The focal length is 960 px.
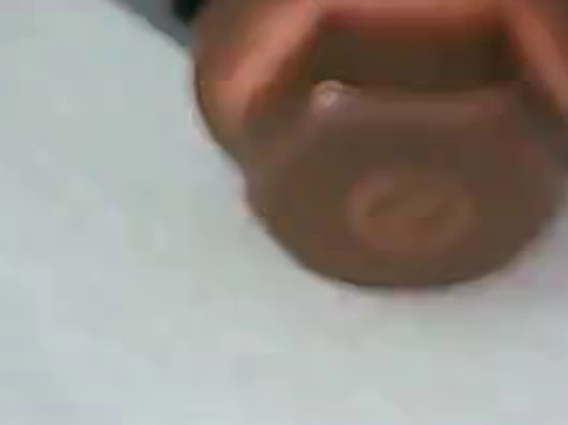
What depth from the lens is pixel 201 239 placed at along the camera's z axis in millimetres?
146

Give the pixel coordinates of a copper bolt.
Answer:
(405,115)

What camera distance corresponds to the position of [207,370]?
0.508ft

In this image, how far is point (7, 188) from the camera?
13.3 centimetres

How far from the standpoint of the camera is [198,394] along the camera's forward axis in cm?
15.6

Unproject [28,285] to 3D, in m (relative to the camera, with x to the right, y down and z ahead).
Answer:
(-0.038, 0.011, 0.139)

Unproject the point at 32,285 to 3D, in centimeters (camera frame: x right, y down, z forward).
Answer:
(-3.7, 1.1, 13.9)

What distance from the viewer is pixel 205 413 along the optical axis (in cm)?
15.8

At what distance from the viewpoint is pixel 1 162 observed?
13.1cm

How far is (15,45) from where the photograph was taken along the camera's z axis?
12.7 centimetres

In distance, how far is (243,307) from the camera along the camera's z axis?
0.501 feet
